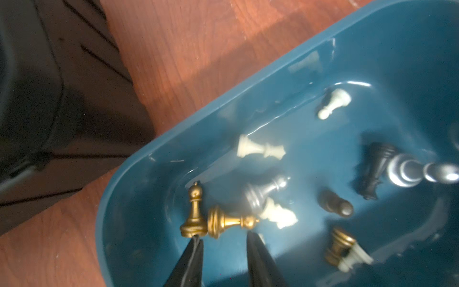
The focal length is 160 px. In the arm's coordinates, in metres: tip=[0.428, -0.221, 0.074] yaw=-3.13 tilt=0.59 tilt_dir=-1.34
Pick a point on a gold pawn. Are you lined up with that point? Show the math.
Gold pawn: at (231, 221)
Going straight down, the gripper lands at: (235, 209)
Error right in the picture ≈ -0.003 m
Error up in the picture ≈ -0.007 m
Picture right, in the arm's axes = (cos(yaw), sin(yaw)) = (cos(-3.13), sin(-3.13)) = (-1.000, -0.012)
Picture up, in the arm's axes = (-sin(yaw), cos(yaw)) = (0.012, -1.000)
Move = error right * picture right + error up * picture up = -0.003 * (-1.000, -0.012) + (-0.007) * (0.012, -1.000) = (0.003, 0.007) m
New position = tip + move = (0.428, -0.221) + (0.003, 0.007) = (0.431, -0.214) m
Length of the move = sqrt(0.003^2 + 0.007^2) = 0.008 m
Lined up (within 0.02 m)? 0.008 < 0.02, so yes
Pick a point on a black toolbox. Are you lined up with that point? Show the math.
Black toolbox: at (37, 99)
Going straight down, the gripper lands at: (235, 209)
Error right in the picture ≈ -0.066 m
Error up in the picture ≈ 0.063 m
Picture right, in the arm's axes = (cos(yaw), sin(yaw)) = (cos(-3.13), sin(-3.13)) = (-1.000, -0.012)
Picture up, in the arm's axes = (-sin(yaw), cos(yaw)) = (0.012, -1.000)
Move = error right * picture right + error up * picture up = -0.066 * (-1.000, -0.012) + 0.063 * (0.012, -1.000) = (0.067, -0.062) m
New position = tip + move = (0.428, -0.221) + (0.067, -0.062) = (0.495, -0.283) m
Length of the move = sqrt(0.067^2 + (-0.062)^2) = 0.091 m
Lined up (within 0.02 m)? 0.091 >= 0.02, so no
